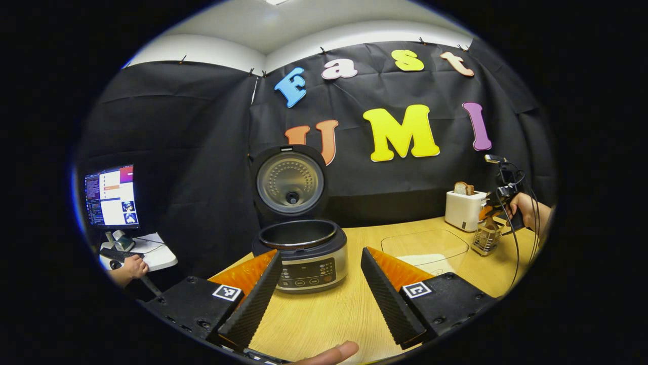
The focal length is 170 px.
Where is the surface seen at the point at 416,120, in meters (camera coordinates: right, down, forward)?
(0.420, -0.322, 0.581)

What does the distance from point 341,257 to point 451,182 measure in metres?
0.626

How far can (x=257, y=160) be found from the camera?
40.5 cm

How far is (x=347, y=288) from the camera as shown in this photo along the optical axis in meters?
0.291

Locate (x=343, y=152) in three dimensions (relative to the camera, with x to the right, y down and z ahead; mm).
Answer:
(96, -168, 745)

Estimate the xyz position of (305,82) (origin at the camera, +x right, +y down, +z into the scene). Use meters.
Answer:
(-0.113, -0.723, 0.820)

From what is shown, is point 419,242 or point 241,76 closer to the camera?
point 419,242

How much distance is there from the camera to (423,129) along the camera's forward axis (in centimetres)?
57.4

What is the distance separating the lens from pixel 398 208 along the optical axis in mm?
675

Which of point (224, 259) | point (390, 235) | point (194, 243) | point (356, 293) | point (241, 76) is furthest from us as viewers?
point (241, 76)

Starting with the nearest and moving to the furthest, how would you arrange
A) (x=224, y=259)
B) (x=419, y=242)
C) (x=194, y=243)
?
(x=419, y=242), (x=194, y=243), (x=224, y=259)

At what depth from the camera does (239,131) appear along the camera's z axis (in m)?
0.892

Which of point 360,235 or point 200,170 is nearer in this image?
point 360,235

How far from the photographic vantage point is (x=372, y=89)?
65.5cm

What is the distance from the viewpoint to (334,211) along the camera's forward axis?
76.7cm

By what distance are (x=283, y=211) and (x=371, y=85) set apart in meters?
0.787

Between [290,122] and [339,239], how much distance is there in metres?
0.806

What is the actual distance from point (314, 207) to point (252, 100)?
1.043 meters

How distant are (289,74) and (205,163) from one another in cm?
86.0

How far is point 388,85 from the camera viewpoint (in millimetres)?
615

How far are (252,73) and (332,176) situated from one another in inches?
45.75

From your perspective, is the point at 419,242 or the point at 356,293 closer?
the point at 356,293

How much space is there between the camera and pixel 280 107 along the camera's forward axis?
89.9cm
